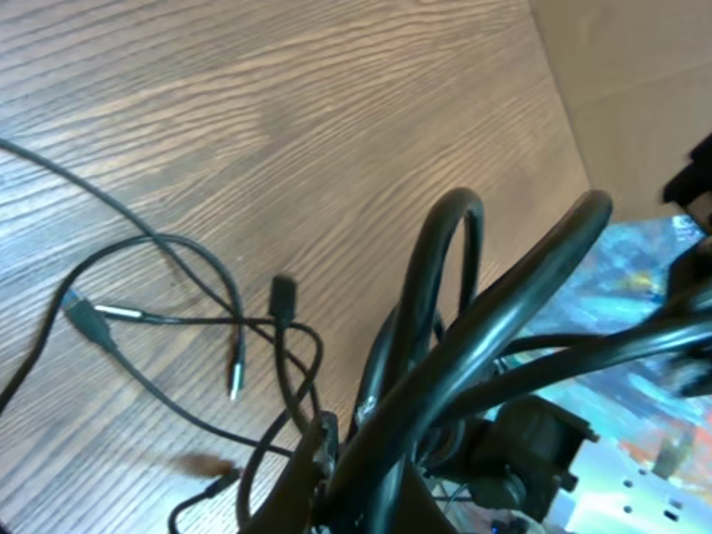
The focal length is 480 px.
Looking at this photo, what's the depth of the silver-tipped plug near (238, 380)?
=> Depth: 37.7 centimetres.
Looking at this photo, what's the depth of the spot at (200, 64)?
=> Depth: 37.8 centimetres.
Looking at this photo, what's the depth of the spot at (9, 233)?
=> Depth: 29.2 centimetres.
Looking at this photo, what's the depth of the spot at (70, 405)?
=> Depth: 30.6 centimetres.
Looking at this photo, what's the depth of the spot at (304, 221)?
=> Depth: 43.0 centimetres.
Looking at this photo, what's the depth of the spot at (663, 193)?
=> Depth: 16.6 centimetres.
